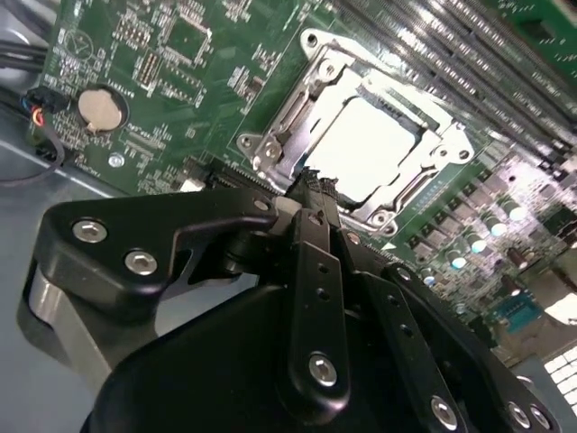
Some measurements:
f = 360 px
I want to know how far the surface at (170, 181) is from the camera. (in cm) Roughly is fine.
19 centimeters
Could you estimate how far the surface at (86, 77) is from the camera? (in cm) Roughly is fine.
16 centimeters
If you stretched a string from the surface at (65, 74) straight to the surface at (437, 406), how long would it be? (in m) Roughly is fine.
0.19 meters
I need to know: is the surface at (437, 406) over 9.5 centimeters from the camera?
no
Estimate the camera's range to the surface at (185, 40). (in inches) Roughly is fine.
6 inches
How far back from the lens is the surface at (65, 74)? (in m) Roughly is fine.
0.16 meters
